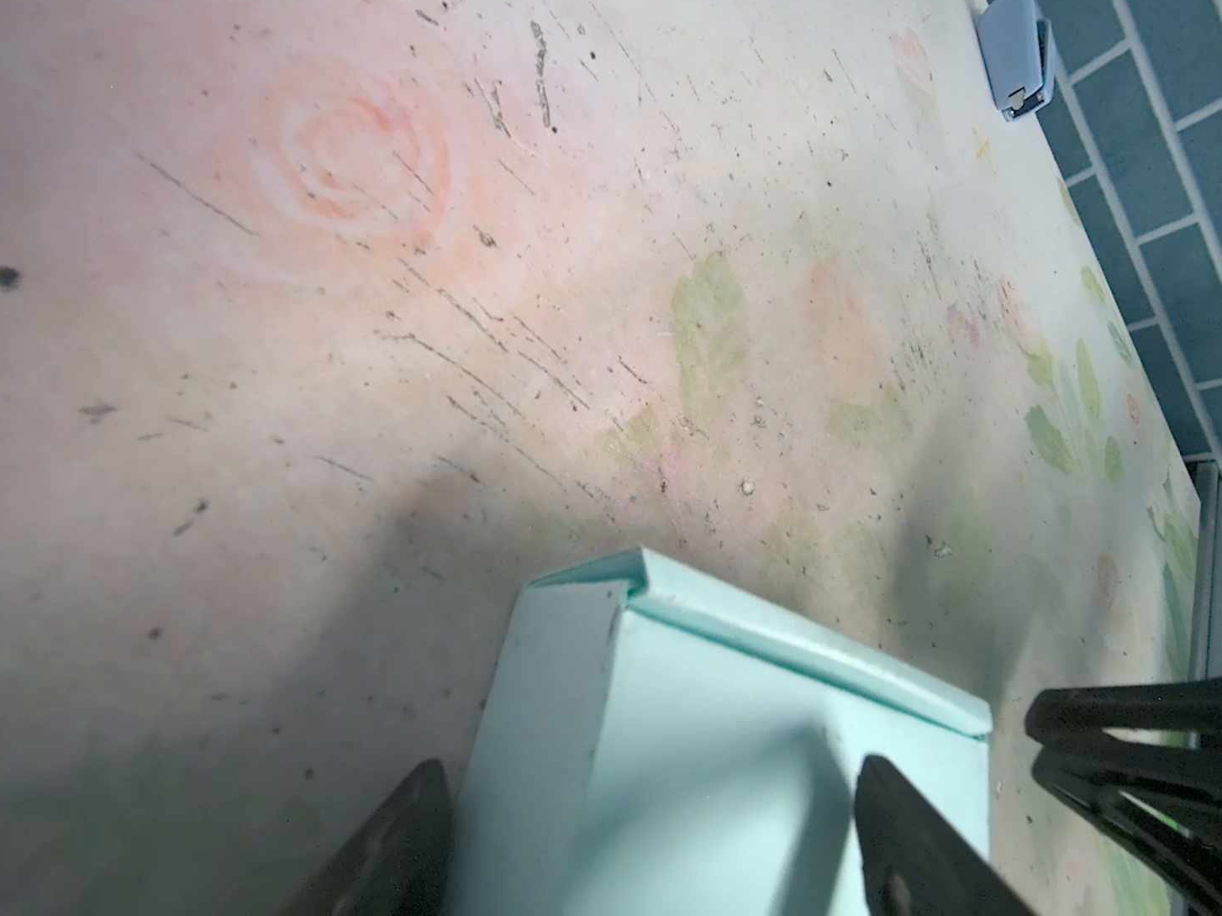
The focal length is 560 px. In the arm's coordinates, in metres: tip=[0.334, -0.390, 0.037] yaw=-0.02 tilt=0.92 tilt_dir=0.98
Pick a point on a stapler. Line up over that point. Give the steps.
Stapler: pixel (1015, 52)
Going straight down, the gripper lands at: (642, 786)
Gap right in the image: about 0.269 m
Gap up in the image: about 0.322 m
Image right, in the arm's axes = (cos(yaw), sin(yaw)) = (cos(-0.02), sin(-0.02)) = (1.000, -0.020)
Image up, in the arm's axes = (-sin(yaw), cos(yaw)) = (0.020, 1.000)
Move = gap right * image right + gap up * image up = 0.269 * (1.000, -0.020) + 0.322 * (0.020, 1.000) = (0.275, 0.317) m
Goal = tip + move = (0.334, -0.390) + (0.275, 0.317) = (0.609, -0.073) m
Distance to move = sqrt(0.275^2 + 0.317^2) = 0.420 m
Already lined up (within 0.02 m)? 0.420 >= 0.02, so no
